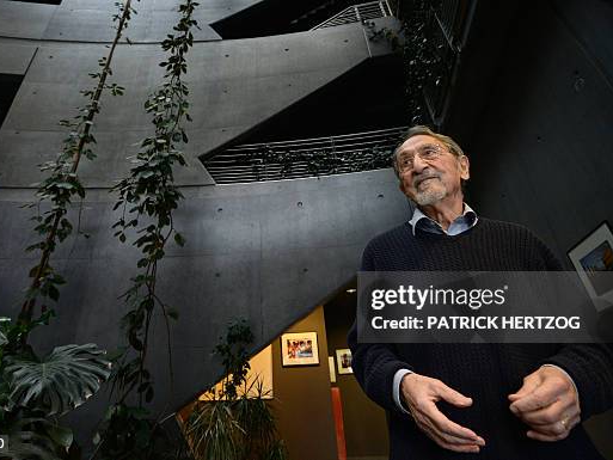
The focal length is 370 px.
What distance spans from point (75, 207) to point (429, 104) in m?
4.84

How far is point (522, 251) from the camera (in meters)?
1.02

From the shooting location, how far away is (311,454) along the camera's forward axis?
515cm

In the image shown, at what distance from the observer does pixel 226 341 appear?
4.18 metres

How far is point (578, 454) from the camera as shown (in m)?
0.77

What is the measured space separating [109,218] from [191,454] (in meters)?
3.13

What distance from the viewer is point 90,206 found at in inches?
195

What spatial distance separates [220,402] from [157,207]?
83.3 inches

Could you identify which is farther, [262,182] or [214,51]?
[214,51]

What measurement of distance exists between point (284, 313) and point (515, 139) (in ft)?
9.95

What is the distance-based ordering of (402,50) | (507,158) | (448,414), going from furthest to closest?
1. (402,50)
2. (507,158)
3. (448,414)

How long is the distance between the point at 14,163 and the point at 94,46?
110 inches

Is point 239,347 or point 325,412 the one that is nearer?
point 239,347

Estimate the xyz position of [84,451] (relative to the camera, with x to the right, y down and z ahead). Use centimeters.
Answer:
(-223, 222, 362)

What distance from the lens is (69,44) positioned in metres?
6.47

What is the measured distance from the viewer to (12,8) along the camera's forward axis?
262 inches

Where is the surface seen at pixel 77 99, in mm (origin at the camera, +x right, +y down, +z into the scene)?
(-3732, -2117, 5870)

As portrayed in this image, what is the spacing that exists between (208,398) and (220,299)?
4.03 feet

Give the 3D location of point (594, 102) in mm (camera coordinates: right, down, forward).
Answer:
(1838, -818, 2447)

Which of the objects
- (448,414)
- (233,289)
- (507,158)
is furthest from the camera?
(233,289)

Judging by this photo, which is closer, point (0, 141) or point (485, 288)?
point (485, 288)

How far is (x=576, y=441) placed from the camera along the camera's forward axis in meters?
0.79

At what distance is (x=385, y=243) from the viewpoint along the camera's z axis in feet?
3.83
